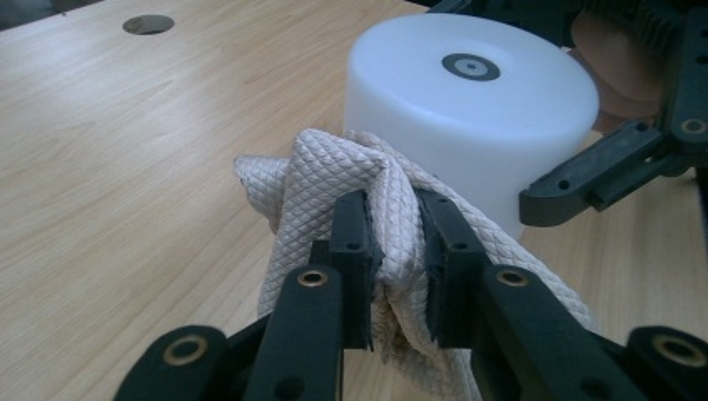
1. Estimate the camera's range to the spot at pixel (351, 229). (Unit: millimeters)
80mm
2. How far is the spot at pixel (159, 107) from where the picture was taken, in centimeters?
28.6cm
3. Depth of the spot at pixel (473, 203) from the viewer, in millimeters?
98mm
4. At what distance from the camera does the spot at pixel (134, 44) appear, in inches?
13.7in
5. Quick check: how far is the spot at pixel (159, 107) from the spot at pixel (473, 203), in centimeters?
27.5cm
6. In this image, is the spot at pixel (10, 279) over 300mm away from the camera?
nope
